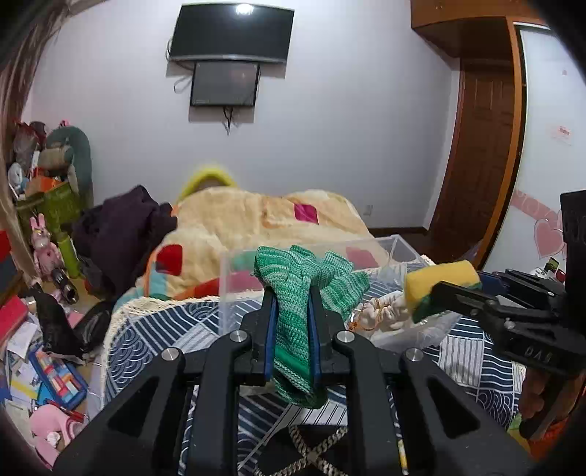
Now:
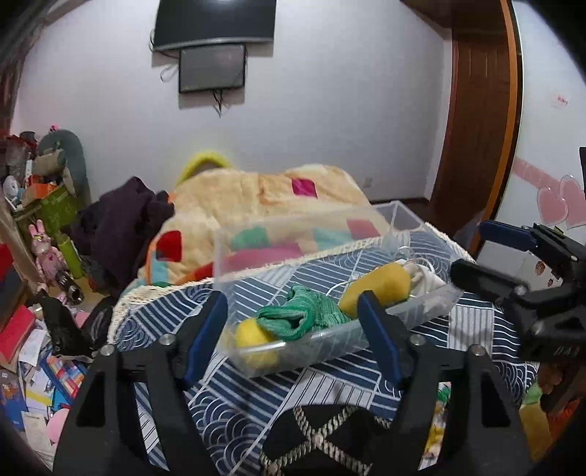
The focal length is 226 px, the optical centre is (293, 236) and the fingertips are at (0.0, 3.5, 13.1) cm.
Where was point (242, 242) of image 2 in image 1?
[243, 262]
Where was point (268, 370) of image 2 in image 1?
[264, 389]
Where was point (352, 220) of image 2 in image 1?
[351, 249]
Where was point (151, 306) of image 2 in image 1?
[151, 318]
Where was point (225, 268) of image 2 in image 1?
[228, 287]
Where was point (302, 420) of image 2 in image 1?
[298, 438]
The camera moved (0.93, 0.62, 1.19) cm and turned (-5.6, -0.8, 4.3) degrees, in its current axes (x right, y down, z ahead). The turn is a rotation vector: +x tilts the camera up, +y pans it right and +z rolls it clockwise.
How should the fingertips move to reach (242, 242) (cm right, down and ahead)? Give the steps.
Match in image 1: (243, 262)
Lens distortion: small
With the camera's turn undone = (243, 262) rotated by (5.6, 0.8, -4.3) degrees = (248, 243)
Disparity in x = 248 - 242 = 6 px, too small to triangulate
Depth ≈ 27.8 cm
Right of the camera = (x - centre x) * depth / focal length = (242 - 293) * 27.8 / 226 = -6.3 cm
Down from the camera = (y - centre y) * depth / focal length = (242 - 236) * 27.8 / 226 = 0.7 cm
From the fingertips = (right, down, depth) - fingertips = (-6.3, 0.7, 27.8) - (0.0, 3.5, 13.1) = (-6.3, -2.8, 14.7) cm
Between the fingers? no
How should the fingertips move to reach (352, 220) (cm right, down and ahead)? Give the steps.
Match in image 1: (351, 249)
Lens distortion: small
With the camera's turn undone = (351, 249) rotated by (5.6, 0.8, -4.3) degrees = (354, 222)
Disparity in x = 354 - 352 = 2 px, too small to triangulate
Depth ≈ 30.8 cm
Right of the camera ≈ 8.2 cm
Down from the camera ≈ -2.2 cm
From the fingertips = (right, down, depth) - fingertips = (8.2, -2.2, 30.8) - (0.0, 3.5, 13.1) = (8.2, -5.7, 17.7) cm
Between the fingers? no
